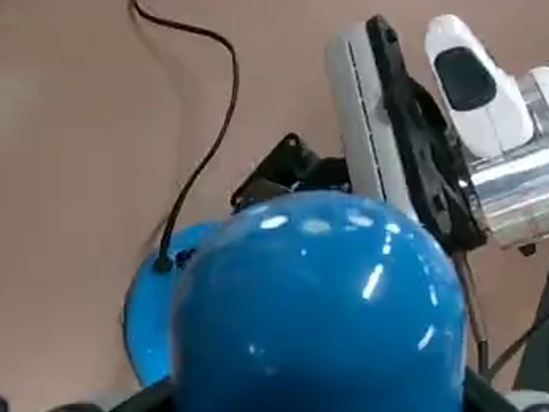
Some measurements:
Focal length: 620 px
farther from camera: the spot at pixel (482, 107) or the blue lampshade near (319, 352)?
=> That would be the spot at pixel (482, 107).
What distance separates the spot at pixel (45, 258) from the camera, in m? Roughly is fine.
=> 0.41 m.
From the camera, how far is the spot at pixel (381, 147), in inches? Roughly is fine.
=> 10 in.
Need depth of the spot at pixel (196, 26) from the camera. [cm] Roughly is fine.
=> Looks like 53 cm.
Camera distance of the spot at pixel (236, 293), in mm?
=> Estimated at 114 mm.
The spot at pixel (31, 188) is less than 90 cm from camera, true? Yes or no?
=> yes
